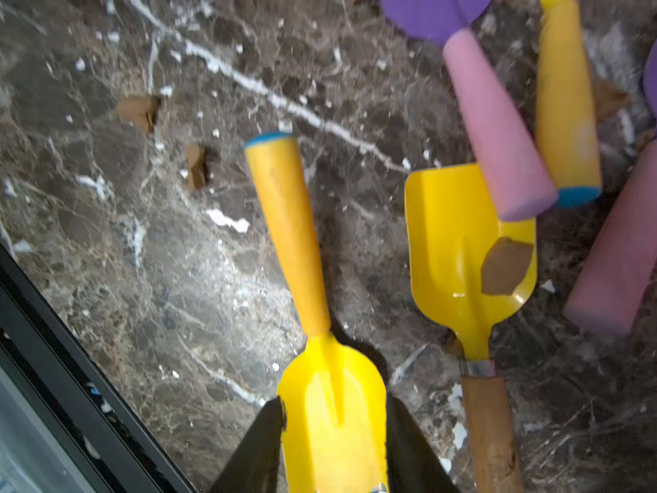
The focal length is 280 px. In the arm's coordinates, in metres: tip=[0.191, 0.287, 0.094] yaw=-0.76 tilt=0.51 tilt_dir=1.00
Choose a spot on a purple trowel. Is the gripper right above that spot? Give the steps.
Purple trowel: pixel (625, 250)
Going straight down, the gripper lands at: (343, 348)
Offset right in the image ≈ 0.140 m
Offset up in the image ≈ 0.054 m
Image right, in the arm's axes = (cos(yaw), sin(yaw)) = (cos(-0.76), sin(-0.76)) = (0.725, -0.689)
Image up, in the arm's axes = (-sin(yaw), cos(yaw)) = (0.689, 0.725)
Move = offset right × image right + offset up × image up = 0.140 × (0.725, -0.689) + 0.054 × (0.689, 0.725) = (0.139, -0.057) m
New position = tip + move = (0.191, 0.287) + (0.139, -0.057) = (0.330, 0.230) m
Length of the move = √(0.139² + (-0.057)²) = 0.150 m
Lined up (within 0.02 m)? 0.150 ≥ 0.02, so no
